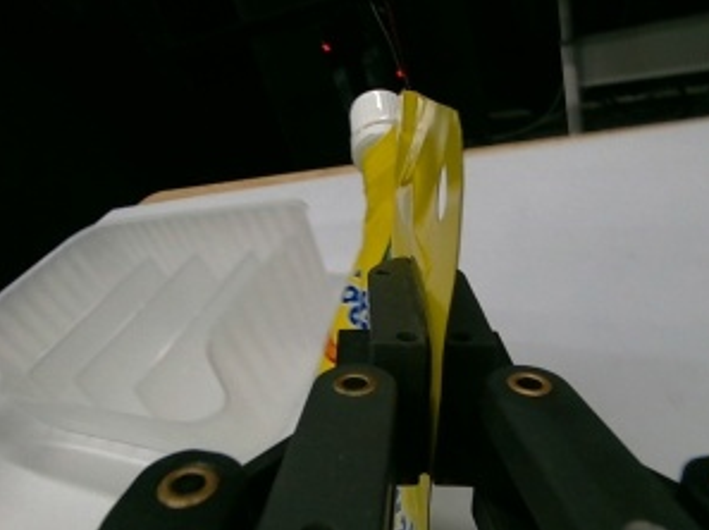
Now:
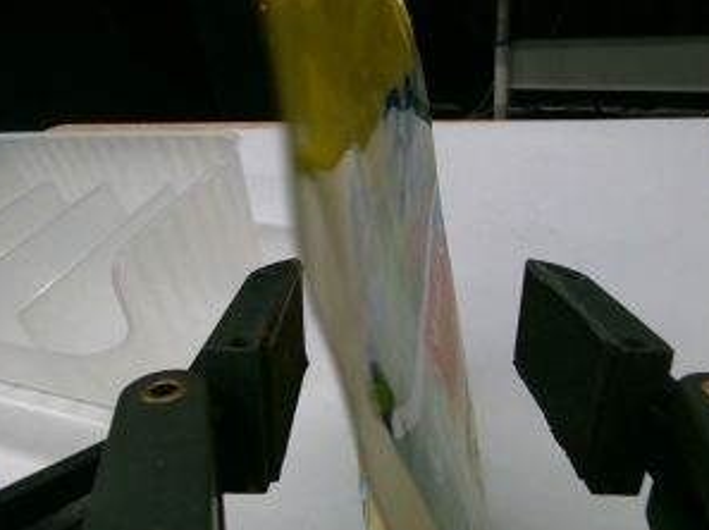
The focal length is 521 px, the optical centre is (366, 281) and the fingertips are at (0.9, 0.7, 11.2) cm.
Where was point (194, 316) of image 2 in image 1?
[282, 377]
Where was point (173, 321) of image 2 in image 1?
[262, 384]
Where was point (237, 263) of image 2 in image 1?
[315, 319]
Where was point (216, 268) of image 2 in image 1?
[297, 327]
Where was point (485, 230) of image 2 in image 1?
[558, 259]
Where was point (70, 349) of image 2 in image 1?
[179, 417]
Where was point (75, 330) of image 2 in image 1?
[181, 399]
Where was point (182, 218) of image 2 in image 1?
[263, 284]
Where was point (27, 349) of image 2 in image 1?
[144, 418]
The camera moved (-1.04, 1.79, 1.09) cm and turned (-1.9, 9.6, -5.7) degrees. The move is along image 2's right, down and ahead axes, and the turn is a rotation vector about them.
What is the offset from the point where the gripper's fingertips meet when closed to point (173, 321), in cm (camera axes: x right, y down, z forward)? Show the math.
In image 1: (262, 384)
Lens distortion: small
With the camera's turn undone = (262, 384) rotated by (1.9, -9.6, 5.7) degrees = (159, 355)
Shift in y = 355 - 321 = 34 px
Pixels from centre = 355 - 281 = 74 px
Depth = (focal length * move down - pixels from centre * move ahead) / shift = (521 * 1.79 - 74 * 1.09) / 34 = (932.59 - 80.66) / 34 = 851.93 / 34 = 25.1 cm
Right of the camera = (x - centre x) * depth / focal length = (173 - 366) * 25.1 / 521 = -9.3 cm
Down from the camera = (y - centre y) * depth / focal length = (321 - 281) * 25.1 / 521 = 1.9 cm
Offset = (right, down, depth) - fingertips = (-9.3, 1.9, 25.1) - (0.9, 0.7, 11.2) = (-10.2, 1.2, 13.9) cm
Would closing now pinch that exact spot? no
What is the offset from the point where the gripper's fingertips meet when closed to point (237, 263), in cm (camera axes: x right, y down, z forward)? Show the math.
In image 1: (315, 319)
Lens distortion: small
With the camera's turn undone = (315, 319) rotated by (1.9, -9.6, 5.7) degrees = (222, 293)
Shift in y = 293 - 263 = 30 px
Pixels from centre = 293 - 281 = 12 px
Depth = (focal length * move down - pixels from centre * move ahead) / shift = (521 * 1.79 - 12 * 1.09) / 30 = (932.59 - 13.08) / 30 = 919.51 / 30 = 30.7 cm
Right of the camera = (x - centre x) * depth / focal length = (237 - 366) * 30.7 / 521 = -7.6 cm
Down from the camera = (y - centre y) * depth / focal length = (263 - 281) * 30.7 / 521 = -1.1 cm
Offset = (right, down, depth) - fingertips = (-7.6, -1.1, 30.7) - (0.9, 0.7, 11.2) = (-8.5, -1.8, 19.5) cm
Would closing now pinch that exact spot? no
